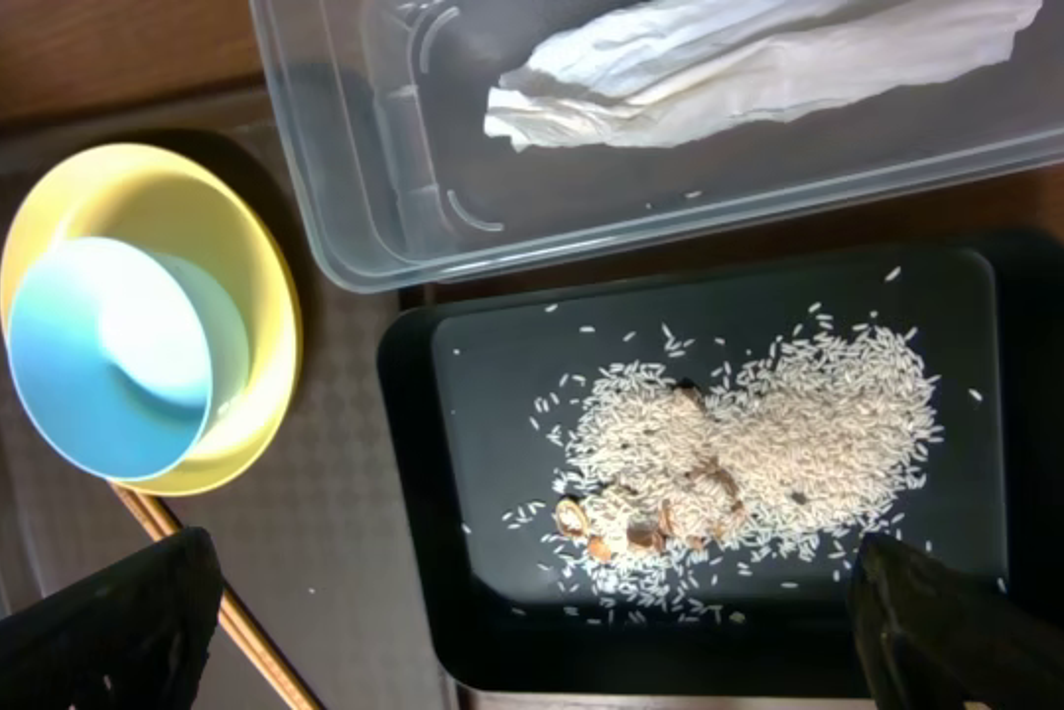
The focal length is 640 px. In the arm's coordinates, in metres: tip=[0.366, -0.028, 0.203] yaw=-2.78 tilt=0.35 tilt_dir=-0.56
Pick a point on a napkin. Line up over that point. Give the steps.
Napkin: at (749, 70)
Going straight down, the gripper lands at: (625, 358)
Gap right in the picture ≈ 0.046 m
Gap up in the picture ≈ 0.119 m
Picture right, in the arm's axes = (cos(yaw), sin(yaw)) = (cos(-2.78), sin(-2.78)) = (-0.935, -0.354)
Picture up, in the arm's axes = (-sin(yaw), cos(yaw)) = (0.354, -0.935)
Move = gap right · picture right + gap up · picture up = 0.046 · (-0.935, -0.354) + 0.119 · (0.354, -0.935) = (-0.001, -0.128) m
Target = tip + move = (0.366, -0.028) + (-0.001, -0.128) = (0.365, -0.156) m
Length of the move = √((-0.001)² + (-0.128)²) = 0.128 m
Already lined up (within 0.02 m)? 0.128 ≥ 0.02, so no
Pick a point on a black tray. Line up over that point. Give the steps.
Black tray: at (1045, 395)
Going straight down, the gripper lands at: (625, 358)
Gap right in the picture ≈ 0.165 m
Gap up in the picture ≈ -0.005 m
Picture right, in the arm's axes = (cos(yaw), sin(yaw)) = (cos(-2.78), sin(-2.78)) = (-0.935, -0.354)
Picture up, in the arm's axes = (-sin(yaw), cos(yaw)) = (0.354, -0.935)
Move = gap right · picture right + gap up · picture up = 0.165 · (-0.935, -0.354) + (-0.005) · (0.354, -0.935) = (-0.156, -0.054) m
Target = tip + move = (0.366, -0.028) + (-0.156, -0.054) = (0.210, -0.082) m
Length of the move = √((-0.156)² + (-0.054)²) = 0.165 m
Already lined up (within 0.02 m)? 0.165 ≥ 0.02, so no
